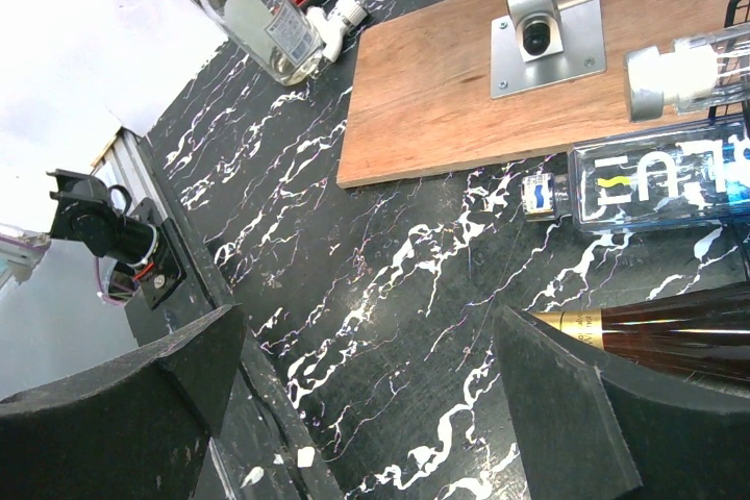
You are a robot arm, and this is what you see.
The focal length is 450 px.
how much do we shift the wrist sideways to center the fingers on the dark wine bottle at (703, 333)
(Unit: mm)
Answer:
188 to the right
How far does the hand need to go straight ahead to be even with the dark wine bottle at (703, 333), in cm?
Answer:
4.3
